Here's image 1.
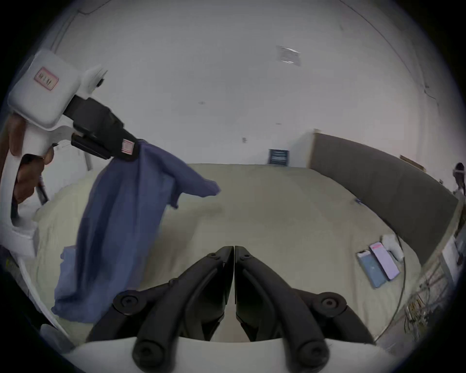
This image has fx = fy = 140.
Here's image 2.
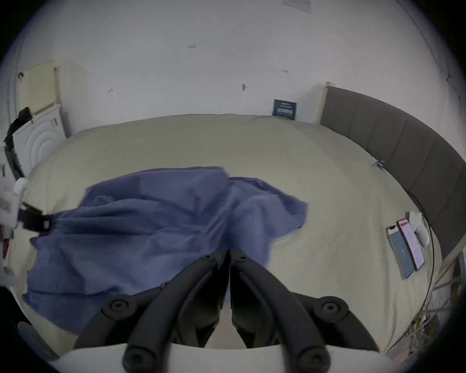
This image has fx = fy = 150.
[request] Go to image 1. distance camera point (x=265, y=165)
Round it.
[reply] around 103cm
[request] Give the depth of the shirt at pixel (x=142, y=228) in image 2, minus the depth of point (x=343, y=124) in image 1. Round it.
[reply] -81cm
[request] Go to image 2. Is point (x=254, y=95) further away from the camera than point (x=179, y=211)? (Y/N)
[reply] Y
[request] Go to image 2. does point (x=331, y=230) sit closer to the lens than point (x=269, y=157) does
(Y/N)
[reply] Y
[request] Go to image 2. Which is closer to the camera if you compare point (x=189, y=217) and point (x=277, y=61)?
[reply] point (x=189, y=217)
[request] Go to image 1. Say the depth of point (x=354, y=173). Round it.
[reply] around 56cm
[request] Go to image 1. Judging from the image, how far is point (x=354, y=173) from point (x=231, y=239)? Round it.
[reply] around 73cm
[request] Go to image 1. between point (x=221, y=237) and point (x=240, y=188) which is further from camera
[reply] point (x=240, y=188)
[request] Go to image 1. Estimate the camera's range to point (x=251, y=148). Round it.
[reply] around 106cm
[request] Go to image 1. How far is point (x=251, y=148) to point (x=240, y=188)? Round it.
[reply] around 54cm
